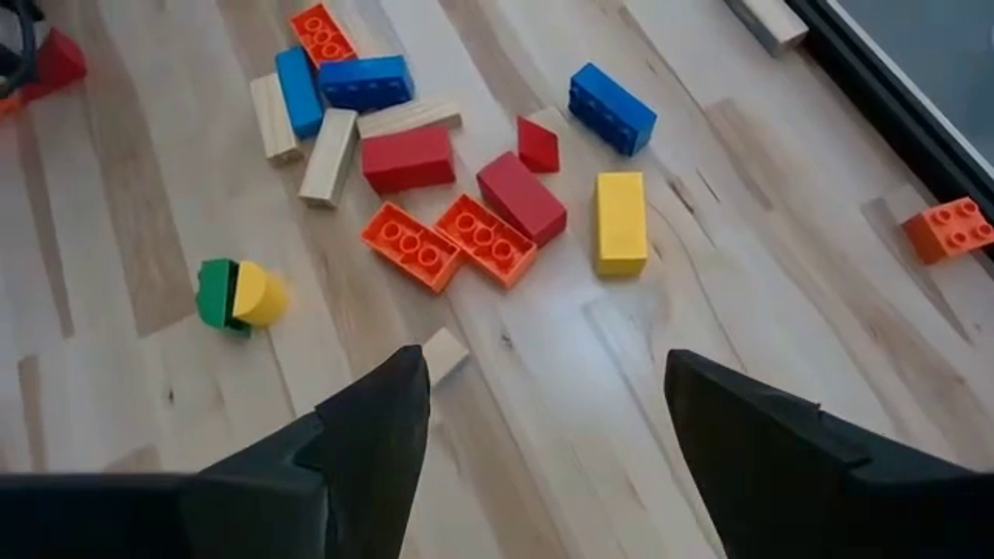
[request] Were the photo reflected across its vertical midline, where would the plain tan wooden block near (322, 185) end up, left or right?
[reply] Right
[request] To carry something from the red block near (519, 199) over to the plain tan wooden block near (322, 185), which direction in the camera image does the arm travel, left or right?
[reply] Left
